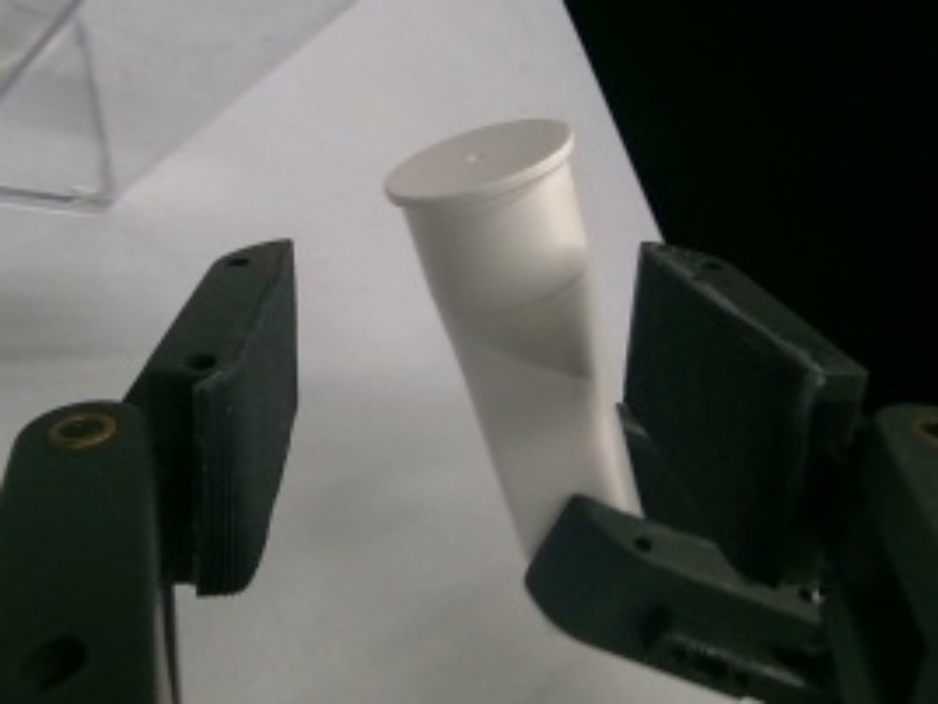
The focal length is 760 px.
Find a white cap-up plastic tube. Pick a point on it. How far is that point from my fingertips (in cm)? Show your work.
Where the fingertips would meet: pixel (477, 348), depth: about 11.4 cm
White cap-up plastic tube: pixel (481, 190), depth: about 9.6 cm
Forward = object depth - fingertip depth = 9.6 - 11.4 = -1.8 cm
Right of the fingertips: about -0.1 cm
Down from the fingertips: about -2.1 cm
Total distance = sqrt(forward^2 + right^2 + down^2) = sqrt((-1.8)^2 + (-0.1)^2 + (-2.1)^2) = 2.8 cm
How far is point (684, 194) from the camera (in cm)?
104.3
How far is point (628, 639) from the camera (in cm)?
12.0
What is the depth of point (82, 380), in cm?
15.7
